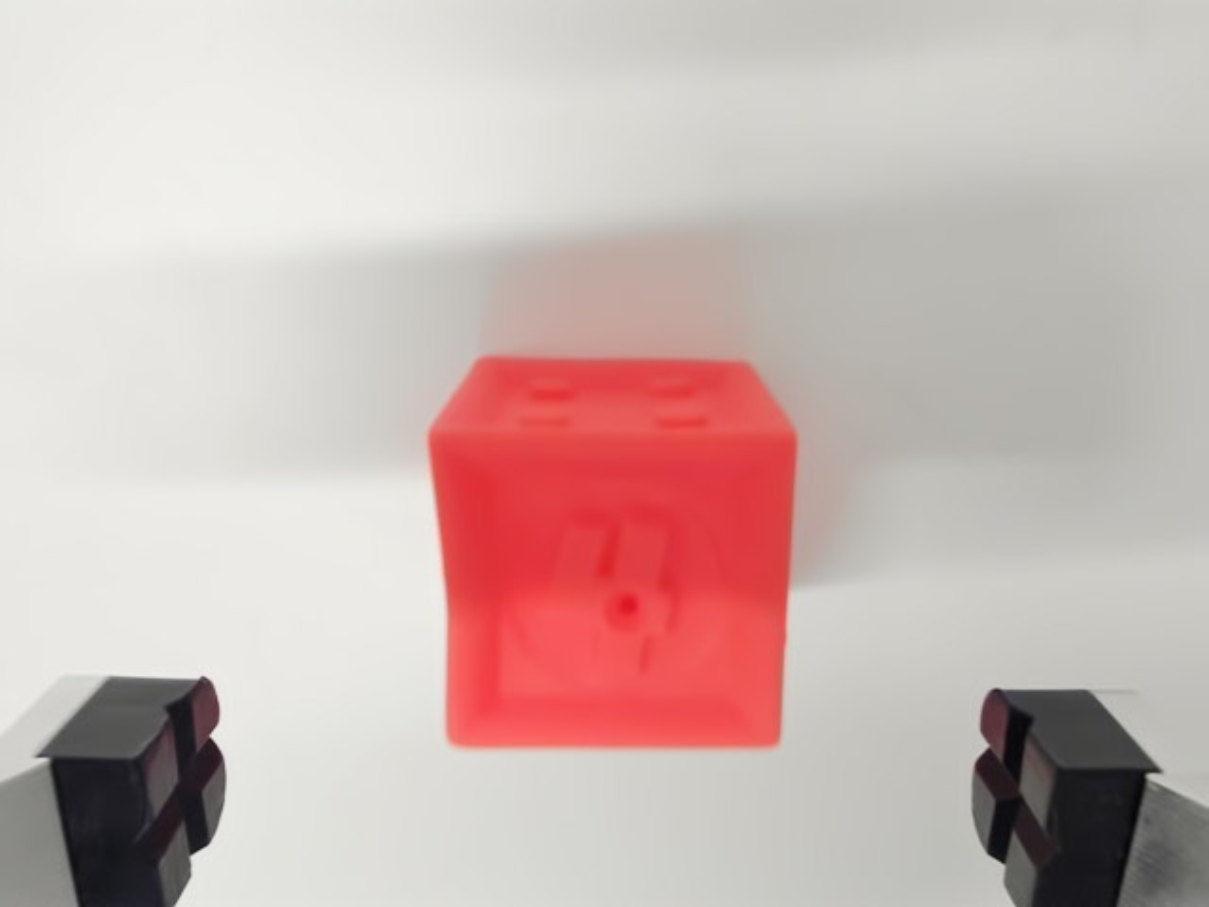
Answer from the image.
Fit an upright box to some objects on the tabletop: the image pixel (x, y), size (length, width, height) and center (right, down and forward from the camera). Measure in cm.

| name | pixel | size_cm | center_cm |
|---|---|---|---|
| red cube | [616, 533] | [5.2, 5.1, 5.5] | [0.2, 1.3, 16.7] |

